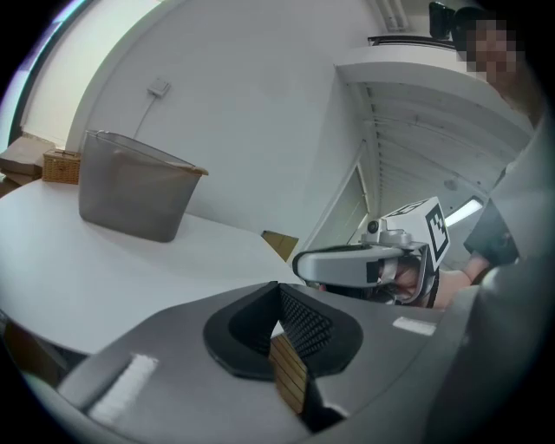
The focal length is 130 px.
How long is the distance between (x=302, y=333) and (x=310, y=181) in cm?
136.7

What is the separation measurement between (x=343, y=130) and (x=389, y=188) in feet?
7.964

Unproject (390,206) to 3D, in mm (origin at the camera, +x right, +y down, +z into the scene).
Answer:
(3442, -405, 3264)

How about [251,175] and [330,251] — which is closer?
[330,251]

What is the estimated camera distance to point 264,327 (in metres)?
0.082

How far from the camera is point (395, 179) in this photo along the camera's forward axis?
87.03 inches

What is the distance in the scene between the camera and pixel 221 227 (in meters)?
0.683

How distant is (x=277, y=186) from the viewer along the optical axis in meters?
1.081

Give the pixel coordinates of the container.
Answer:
(135,186)

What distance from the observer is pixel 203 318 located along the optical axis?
2.05 inches

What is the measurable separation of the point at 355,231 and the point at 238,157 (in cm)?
473.5

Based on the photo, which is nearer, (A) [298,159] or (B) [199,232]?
(B) [199,232]

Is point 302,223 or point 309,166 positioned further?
point 302,223

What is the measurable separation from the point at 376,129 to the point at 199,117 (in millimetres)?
2355

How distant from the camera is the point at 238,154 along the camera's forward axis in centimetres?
76.2

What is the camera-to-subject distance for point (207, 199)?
77.0 cm

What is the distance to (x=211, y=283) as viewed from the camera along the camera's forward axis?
332 mm

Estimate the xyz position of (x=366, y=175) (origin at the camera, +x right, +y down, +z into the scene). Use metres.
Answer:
(1.957, -0.986, 2.496)
